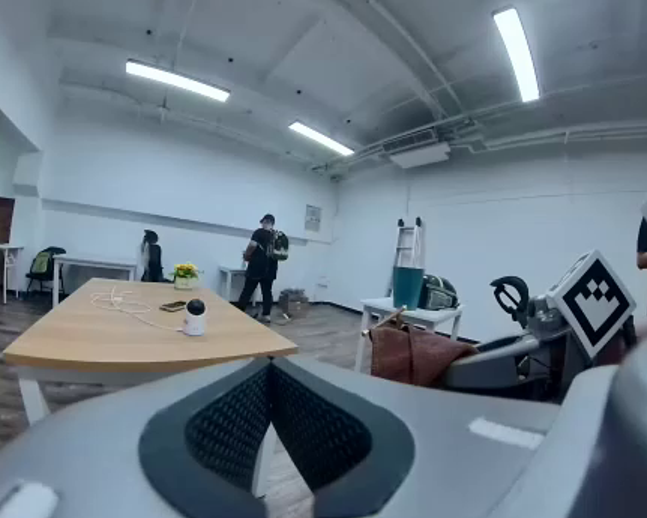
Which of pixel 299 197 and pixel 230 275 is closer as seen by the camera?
pixel 230 275

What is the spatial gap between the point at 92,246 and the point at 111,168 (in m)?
1.23

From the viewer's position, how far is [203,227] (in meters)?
3.42

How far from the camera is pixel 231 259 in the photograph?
3824mm

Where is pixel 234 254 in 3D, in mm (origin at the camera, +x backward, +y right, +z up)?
(-3856, -1582, 75)

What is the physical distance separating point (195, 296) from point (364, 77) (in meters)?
3.29

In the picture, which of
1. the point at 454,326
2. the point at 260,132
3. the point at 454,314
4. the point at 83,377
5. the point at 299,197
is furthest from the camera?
the point at 299,197

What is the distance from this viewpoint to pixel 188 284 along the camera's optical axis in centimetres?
128.2

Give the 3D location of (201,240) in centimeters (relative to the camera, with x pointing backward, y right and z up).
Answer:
(-342.5, -202.5, 29.8)

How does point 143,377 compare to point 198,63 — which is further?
point 198,63

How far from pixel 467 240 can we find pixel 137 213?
5.16 metres

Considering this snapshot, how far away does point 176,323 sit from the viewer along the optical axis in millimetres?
683

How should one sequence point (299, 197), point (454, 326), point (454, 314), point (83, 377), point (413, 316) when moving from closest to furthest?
point (83, 377) → point (413, 316) → point (454, 314) → point (454, 326) → point (299, 197)

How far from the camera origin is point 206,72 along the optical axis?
203.0 cm

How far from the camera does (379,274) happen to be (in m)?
4.42

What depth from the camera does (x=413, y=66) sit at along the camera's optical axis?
2314 millimetres

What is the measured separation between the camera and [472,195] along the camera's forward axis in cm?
343.0

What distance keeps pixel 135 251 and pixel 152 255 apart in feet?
2.47

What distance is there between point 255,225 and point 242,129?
1751 mm

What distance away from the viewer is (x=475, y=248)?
3365mm

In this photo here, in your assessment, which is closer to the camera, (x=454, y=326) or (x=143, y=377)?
(x=143, y=377)

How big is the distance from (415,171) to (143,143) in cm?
474.5

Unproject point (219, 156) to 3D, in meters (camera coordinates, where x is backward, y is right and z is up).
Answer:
(-3.429, -1.742, 1.800)
